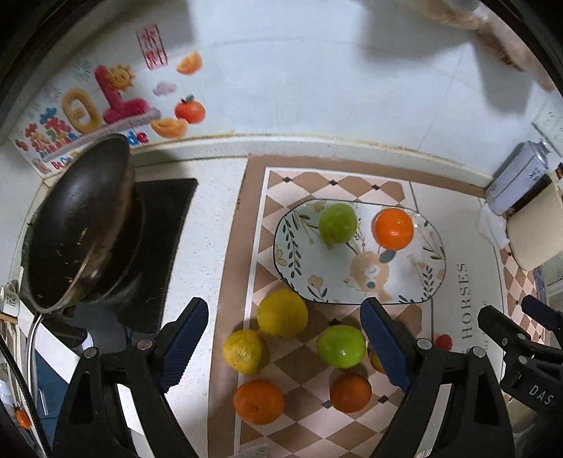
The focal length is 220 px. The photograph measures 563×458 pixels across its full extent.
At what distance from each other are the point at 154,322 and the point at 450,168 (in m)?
0.644

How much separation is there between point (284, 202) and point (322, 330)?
8.32 inches

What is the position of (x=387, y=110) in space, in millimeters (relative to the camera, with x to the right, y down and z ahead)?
(177, -217, 286)

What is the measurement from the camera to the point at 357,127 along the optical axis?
0.332 m

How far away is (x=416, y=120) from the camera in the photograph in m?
0.288

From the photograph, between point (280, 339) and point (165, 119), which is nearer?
point (280, 339)

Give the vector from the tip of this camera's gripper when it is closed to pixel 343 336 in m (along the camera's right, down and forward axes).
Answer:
(0.071, 0.078, 0.094)

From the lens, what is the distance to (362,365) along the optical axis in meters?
0.247

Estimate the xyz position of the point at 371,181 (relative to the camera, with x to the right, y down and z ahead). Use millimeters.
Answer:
(167, -109, 373)

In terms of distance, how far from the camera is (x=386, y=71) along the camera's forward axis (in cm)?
21.9

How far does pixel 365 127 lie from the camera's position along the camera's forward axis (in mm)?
330

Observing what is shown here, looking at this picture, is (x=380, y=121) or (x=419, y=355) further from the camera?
(x=380, y=121)

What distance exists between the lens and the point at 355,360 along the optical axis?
21.4cm

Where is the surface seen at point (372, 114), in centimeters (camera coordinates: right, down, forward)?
(15.4, -21.2, 30.1)

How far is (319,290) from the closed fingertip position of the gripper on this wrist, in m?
0.163

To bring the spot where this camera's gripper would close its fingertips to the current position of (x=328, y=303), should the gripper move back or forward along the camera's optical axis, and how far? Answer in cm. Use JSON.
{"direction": "forward", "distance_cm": 12.9}

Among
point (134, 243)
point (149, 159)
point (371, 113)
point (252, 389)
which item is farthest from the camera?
point (149, 159)

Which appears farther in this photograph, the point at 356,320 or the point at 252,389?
the point at 356,320

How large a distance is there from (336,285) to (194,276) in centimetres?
21.1

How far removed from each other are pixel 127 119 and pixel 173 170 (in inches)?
6.40

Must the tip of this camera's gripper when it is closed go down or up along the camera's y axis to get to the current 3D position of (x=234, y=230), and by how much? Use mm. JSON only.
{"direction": "up", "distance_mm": 48}

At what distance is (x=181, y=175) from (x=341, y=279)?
0.363 metres

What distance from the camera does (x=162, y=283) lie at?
29.8cm

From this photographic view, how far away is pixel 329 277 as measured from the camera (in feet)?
0.967

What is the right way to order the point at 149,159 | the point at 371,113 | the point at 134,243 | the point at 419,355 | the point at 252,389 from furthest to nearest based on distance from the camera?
the point at 149,159, the point at 371,113, the point at 134,243, the point at 252,389, the point at 419,355

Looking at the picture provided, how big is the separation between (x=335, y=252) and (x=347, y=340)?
0.430 feet

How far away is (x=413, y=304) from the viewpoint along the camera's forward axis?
0.905 ft
